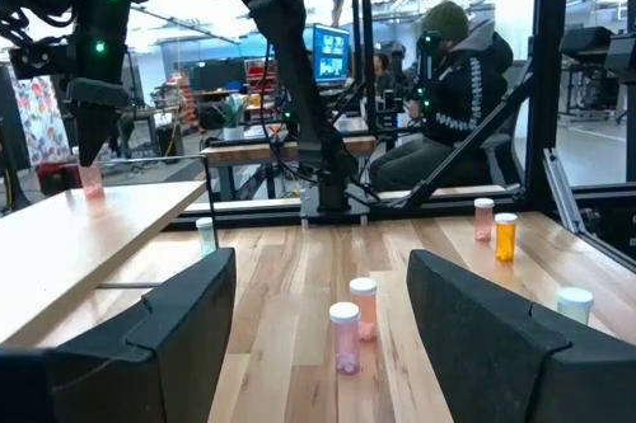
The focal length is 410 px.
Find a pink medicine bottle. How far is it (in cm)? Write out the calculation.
Position in the image: (345, 314)
Opposite edges: (344, 302), (344, 374)
Size in pixels = 374 − 302 = 72 px
Physical size ≈ 6.7 cm
Distance = focal length × physical size / size in pixels = 410 × 6.7 / 72 = 38.2 cm
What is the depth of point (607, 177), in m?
2.893
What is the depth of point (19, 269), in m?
0.286
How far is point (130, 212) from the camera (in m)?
0.411
